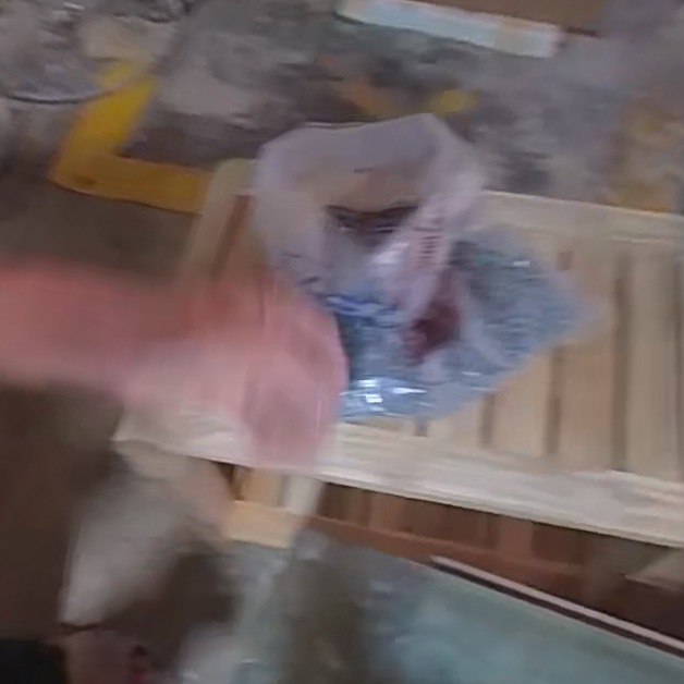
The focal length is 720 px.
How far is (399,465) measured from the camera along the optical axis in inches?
22.25

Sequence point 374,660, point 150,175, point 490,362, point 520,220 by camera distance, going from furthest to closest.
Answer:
1. point 150,175
2. point 520,220
3. point 490,362
4. point 374,660

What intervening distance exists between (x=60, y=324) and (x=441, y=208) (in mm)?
311

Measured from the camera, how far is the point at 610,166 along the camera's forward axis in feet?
4.342

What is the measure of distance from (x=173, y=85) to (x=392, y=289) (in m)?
1.004

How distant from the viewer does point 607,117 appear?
1318 millimetres

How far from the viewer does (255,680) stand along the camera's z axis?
0.508 meters

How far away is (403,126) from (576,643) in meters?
0.441

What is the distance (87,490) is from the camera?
0.986 m

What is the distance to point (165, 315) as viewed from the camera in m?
0.371

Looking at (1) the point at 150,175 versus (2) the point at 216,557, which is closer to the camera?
(2) the point at 216,557

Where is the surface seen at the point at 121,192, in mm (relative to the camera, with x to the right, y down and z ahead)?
(-408, -277, 1328)

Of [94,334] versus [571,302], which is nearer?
[94,334]

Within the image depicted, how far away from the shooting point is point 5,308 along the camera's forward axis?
345 millimetres

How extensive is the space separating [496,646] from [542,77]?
1156 millimetres

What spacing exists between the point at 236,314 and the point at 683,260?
0.475m

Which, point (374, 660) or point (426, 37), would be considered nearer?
point (374, 660)

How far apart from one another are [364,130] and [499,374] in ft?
0.817

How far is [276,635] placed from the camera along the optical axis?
53.2 cm

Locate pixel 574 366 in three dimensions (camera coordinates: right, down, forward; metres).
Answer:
(0.190, 0.020, 0.587)

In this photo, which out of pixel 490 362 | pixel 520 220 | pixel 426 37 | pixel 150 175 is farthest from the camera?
pixel 426 37

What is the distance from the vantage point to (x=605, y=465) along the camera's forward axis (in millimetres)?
568

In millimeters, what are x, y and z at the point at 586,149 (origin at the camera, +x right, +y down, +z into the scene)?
(449, -353, 1318)
